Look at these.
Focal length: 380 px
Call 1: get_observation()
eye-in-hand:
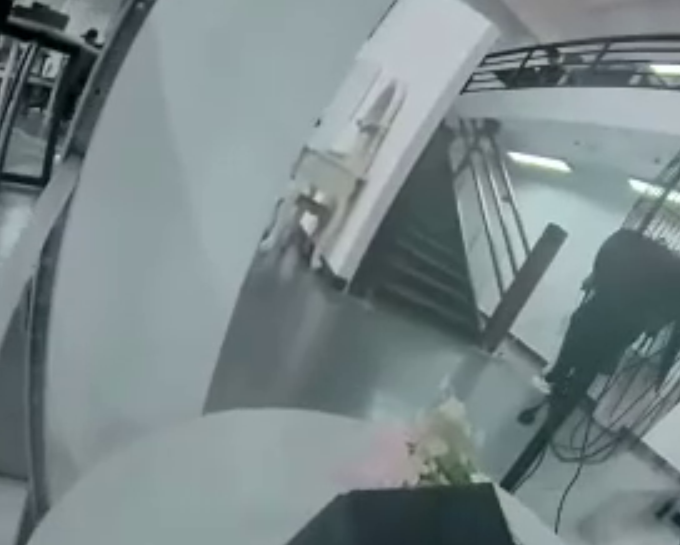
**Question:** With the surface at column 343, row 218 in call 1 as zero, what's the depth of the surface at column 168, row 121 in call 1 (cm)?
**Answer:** -243

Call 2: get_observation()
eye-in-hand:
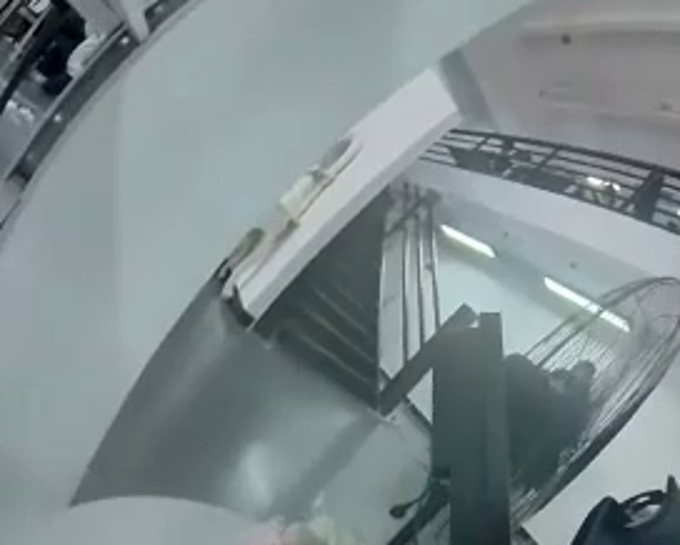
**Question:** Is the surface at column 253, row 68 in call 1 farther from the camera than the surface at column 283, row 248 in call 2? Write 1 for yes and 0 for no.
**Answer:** 0

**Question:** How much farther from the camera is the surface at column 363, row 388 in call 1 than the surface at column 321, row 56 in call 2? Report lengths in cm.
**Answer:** 209

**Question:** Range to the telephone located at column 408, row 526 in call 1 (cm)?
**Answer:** 17

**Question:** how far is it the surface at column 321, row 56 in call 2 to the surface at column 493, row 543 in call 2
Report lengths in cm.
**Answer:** 50

